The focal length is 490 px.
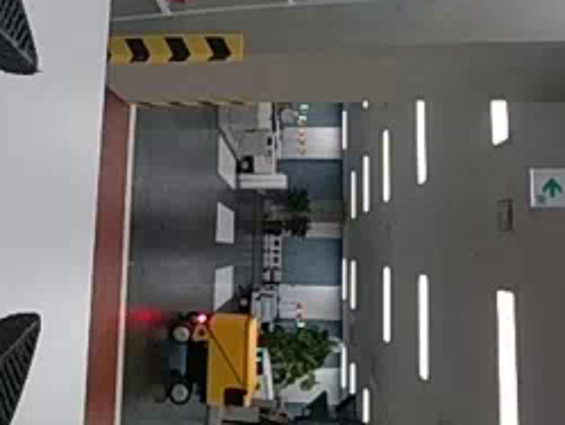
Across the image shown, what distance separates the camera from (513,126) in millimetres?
3929

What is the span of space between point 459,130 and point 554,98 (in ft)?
8.029

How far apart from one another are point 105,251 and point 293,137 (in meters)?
11.350

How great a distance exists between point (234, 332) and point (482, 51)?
2.996m

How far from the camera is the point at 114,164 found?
2.936 metres

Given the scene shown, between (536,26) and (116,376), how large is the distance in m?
2.945

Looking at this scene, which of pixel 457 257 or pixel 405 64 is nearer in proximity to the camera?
pixel 405 64

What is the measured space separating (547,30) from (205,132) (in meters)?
4.216

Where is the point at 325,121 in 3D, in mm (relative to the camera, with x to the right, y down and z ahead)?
(1160, -2536, 13829)

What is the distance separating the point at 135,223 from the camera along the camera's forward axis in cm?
335.0

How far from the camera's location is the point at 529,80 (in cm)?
256.8

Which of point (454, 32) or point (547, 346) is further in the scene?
point (547, 346)

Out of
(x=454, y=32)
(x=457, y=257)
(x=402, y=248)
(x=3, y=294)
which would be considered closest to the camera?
(x=3, y=294)

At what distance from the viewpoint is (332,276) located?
13.638 m

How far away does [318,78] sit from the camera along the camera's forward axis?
99.39 inches

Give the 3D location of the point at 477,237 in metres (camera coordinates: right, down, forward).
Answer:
(1.774, 0.224, 4.737)

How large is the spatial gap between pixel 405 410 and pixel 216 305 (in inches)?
124.06

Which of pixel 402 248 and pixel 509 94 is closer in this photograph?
pixel 509 94

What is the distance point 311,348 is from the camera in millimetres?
9395

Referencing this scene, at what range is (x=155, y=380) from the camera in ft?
13.045

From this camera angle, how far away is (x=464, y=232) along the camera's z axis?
512.2cm

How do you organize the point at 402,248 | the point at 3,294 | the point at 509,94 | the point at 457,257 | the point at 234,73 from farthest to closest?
the point at 402,248
the point at 457,257
the point at 509,94
the point at 234,73
the point at 3,294

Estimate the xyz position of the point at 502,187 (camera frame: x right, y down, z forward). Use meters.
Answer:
(1.759, -0.206, 4.157)
